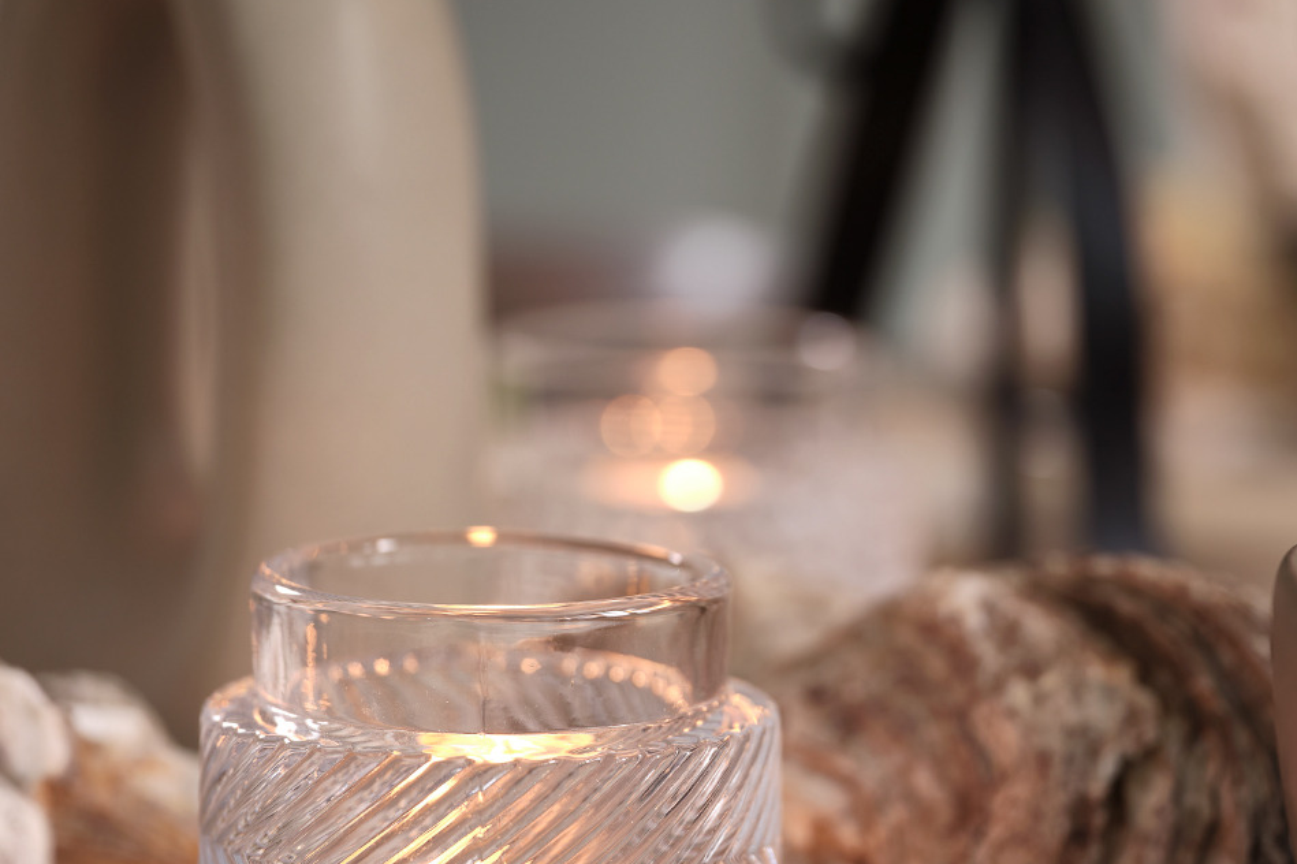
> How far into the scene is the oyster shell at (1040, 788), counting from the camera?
17.4 inches
